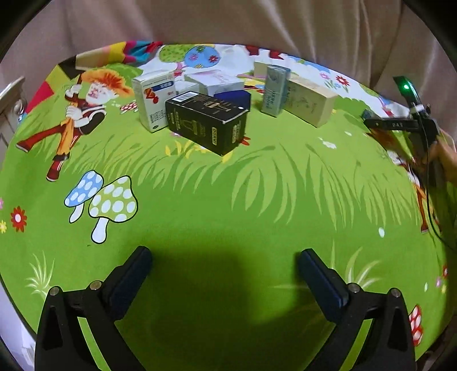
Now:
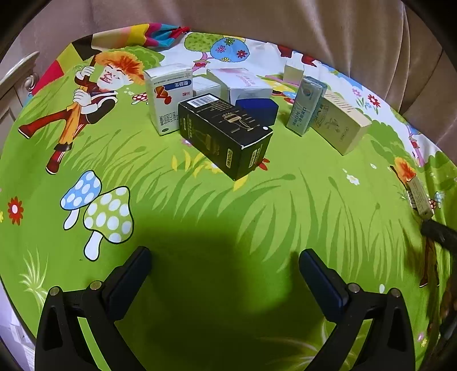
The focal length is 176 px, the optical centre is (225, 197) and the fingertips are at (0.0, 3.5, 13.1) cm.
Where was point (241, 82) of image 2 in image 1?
[216, 80]
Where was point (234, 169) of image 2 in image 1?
[220, 145]
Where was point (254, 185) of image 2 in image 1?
[239, 157]
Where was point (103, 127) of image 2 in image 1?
[97, 136]
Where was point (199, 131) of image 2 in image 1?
[186, 121]
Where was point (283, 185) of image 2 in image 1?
[265, 155]
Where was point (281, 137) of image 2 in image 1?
[258, 120]
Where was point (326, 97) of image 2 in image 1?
[292, 80]
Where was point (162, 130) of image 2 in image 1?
[153, 127]
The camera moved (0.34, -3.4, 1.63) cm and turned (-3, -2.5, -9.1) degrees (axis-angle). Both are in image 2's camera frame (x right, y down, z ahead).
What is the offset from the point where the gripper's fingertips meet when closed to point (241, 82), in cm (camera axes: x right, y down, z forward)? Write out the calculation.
In image 1: (216, 80)
Lens distortion: too large to triangulate
Depth by eye ≈ 19.2 cm
Right of the camera ≈ 2.1 cm
Down from the camera ≈ -14.8 cm
From the fingertips = (right, down, depth) − fingertips = (2.1, -14.8, 19.2) − (0.0, 3.5, 13.1) = (2.1, -18.3, 6.1) cm
Is that point where the fingertips would close? no
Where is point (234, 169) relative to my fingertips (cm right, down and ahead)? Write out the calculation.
In image 1: (220, 145)
Lens distortion: small
Without the rotation = (220, 145) rotated by (3, 2.5, 9.1) degrees = (237, 135)
Disparity in y = 135 − 169 = -34 px
Pixels from centre = 135 − 197 = -62 px
Depth = (focal length × move down − pixels from centre × move ahead) / disparity = (176 × (-3.4) − (-62) × 1.63) / (-34) = (-598.4 − (-101.06)) / (-34) = -497.34 / (-34) = 14.6 cm
Right of the camera = (x − centre x) × depth / focal length = (234 − 225) × 14.6 / 176 = 0.7 cm
Down from the camera = (y − centre y) × depth / focal length = (169 − 197) × 14.6 / 176 = -2.3 cm
From the fingertips = (right, down, depth) − fingertips = (0.7, -2.3, 14.6) − (0.0, 3.5, 13.1) = (0.7, -5.8, 1.5) cm
Is that point where the fingertips would close? no
